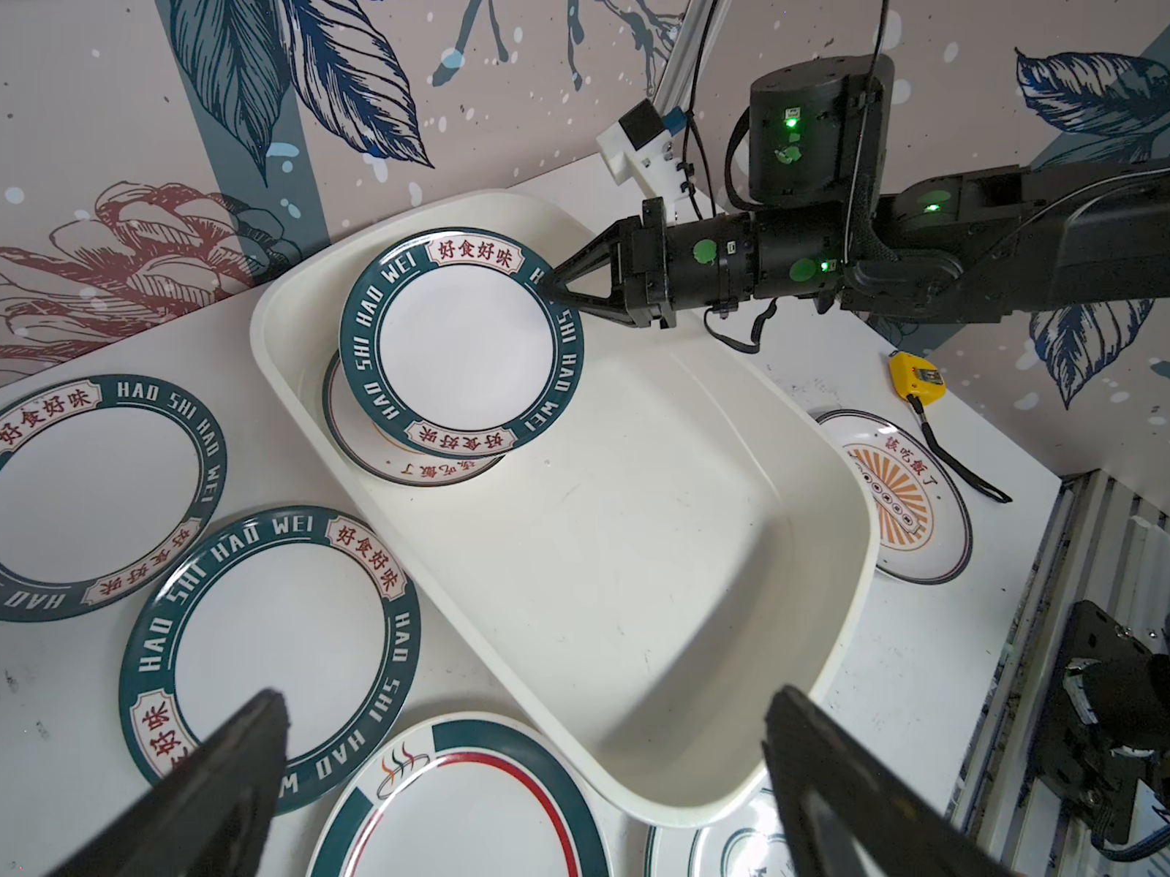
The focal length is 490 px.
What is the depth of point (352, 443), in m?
0.402
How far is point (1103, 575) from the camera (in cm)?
51.9
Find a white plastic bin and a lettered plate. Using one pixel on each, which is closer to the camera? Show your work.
White plastic bin: at (648, 568), depth: about 41.8 cm
Lettered plate: at (287, 610), depth: about 34.7 cm
Depths: 34.7 < 41.8
Closer to the camera: lettered plate
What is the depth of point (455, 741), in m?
0.322
